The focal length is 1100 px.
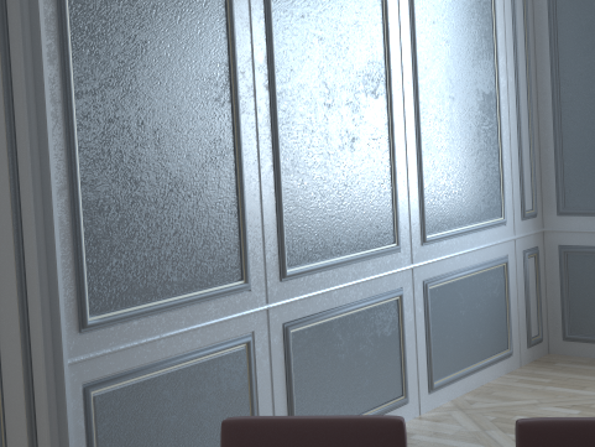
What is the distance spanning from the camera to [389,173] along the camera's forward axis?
4.69 metres

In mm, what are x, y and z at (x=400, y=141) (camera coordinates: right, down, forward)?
(440, -353, 4764)

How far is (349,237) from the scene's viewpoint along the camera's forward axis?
14.6 feet

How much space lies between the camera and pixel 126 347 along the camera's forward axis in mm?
3454

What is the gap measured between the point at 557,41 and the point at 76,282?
3.37m

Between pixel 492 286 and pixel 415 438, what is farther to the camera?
pixel 492 286

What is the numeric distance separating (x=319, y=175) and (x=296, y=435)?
176cm

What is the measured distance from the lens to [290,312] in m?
4.15

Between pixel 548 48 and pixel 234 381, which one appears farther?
pixel 548 48

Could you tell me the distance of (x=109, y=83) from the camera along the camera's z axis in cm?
338

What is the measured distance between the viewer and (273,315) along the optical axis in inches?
160

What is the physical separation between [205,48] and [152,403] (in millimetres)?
1205

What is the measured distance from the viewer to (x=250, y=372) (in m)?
3.96

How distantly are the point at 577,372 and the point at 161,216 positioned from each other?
9.19 ft

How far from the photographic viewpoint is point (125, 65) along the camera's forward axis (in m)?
3.43

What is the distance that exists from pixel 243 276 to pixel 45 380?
0.93 metres

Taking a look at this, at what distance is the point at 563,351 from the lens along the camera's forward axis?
19.5 ft

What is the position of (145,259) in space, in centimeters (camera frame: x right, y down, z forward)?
(-49, 12, 352)

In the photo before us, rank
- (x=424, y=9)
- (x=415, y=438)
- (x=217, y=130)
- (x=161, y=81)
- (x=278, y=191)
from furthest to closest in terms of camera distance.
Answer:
(x=424, y=9) > (x=415, y=438) > (x=278, y=191) > (x=217, y=130) > (x=161, y=81)

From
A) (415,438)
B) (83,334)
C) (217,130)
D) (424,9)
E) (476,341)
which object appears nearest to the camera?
(83,334)

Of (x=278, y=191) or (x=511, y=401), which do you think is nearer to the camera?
(x=278, y=191)

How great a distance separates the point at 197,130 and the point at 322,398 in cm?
125

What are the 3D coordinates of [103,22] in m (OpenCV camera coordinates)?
(-0.60, -0.62, 3.35)
